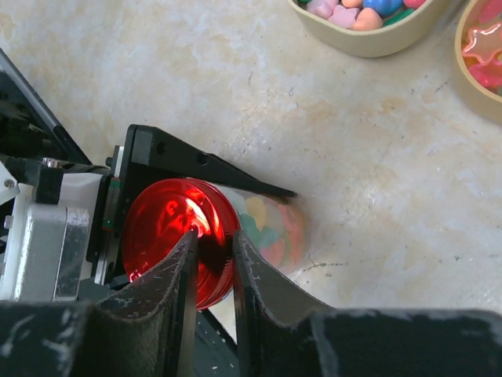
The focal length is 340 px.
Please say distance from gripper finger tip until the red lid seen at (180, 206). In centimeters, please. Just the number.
2
